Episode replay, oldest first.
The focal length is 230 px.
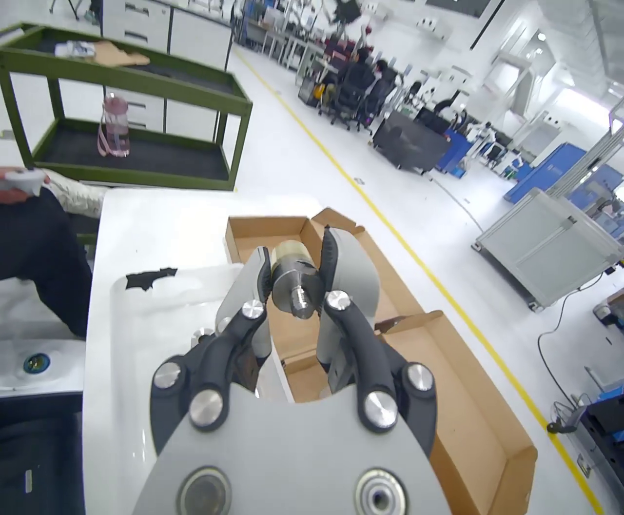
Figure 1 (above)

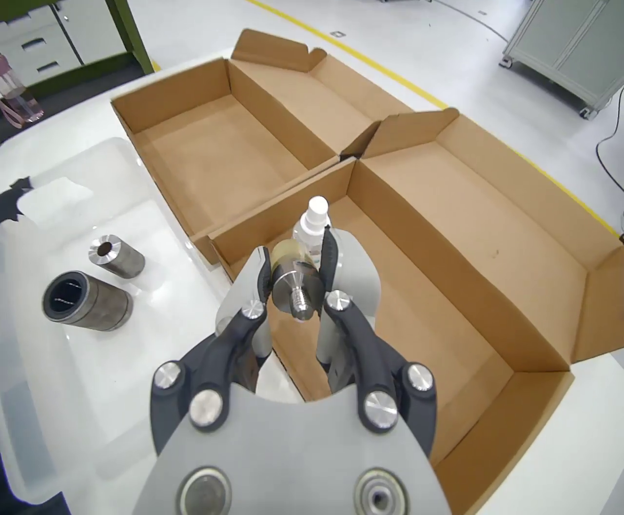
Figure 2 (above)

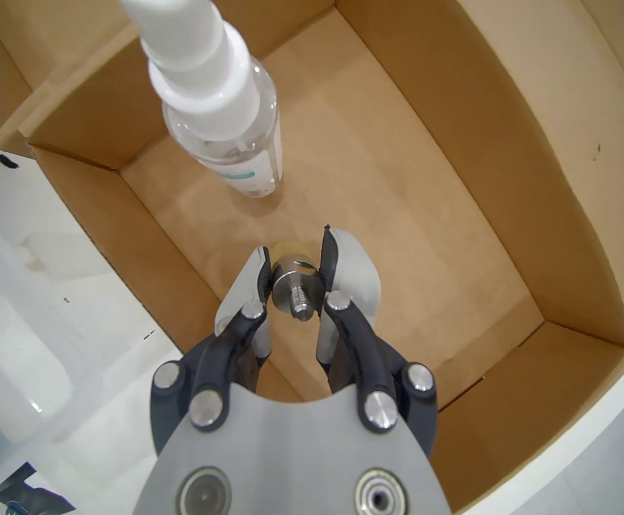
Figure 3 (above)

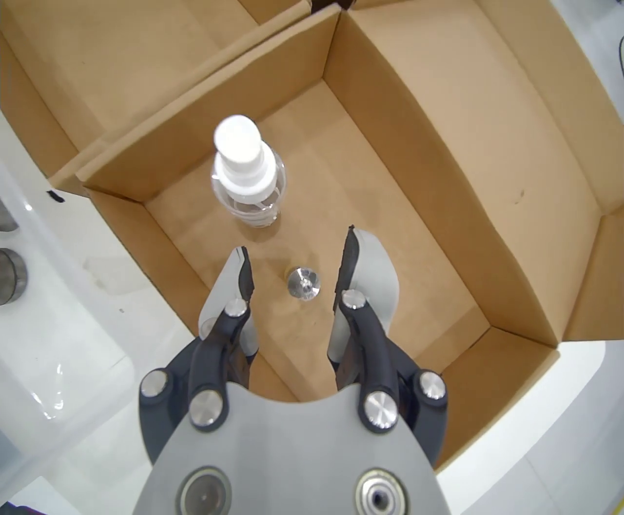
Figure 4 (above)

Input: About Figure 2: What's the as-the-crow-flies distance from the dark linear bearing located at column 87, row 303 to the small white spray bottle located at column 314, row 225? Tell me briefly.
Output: roughly 0.7 feet
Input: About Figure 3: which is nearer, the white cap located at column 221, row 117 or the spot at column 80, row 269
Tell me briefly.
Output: It looks like the white cap located at column 221, row 117 is nearer.
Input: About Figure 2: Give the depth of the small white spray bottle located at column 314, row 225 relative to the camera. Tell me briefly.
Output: Maybe 0.6 feet.
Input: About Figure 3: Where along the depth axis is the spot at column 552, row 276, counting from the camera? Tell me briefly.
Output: 0.5 feet from the camera.
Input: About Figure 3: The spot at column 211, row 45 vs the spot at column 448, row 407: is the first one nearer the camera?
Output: yes
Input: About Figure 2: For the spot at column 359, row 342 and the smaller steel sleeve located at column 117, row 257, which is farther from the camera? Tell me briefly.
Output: I think the smaller steel sleeve located at column 117, row 257.
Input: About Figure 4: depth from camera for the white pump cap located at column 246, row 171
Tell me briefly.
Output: Estimated at 0.3 feet.
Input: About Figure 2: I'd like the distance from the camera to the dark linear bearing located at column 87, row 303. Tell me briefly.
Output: Somewhere near 0.7 feet.
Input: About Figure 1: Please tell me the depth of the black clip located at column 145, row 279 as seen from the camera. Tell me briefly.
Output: Maybe 1.1 feet.
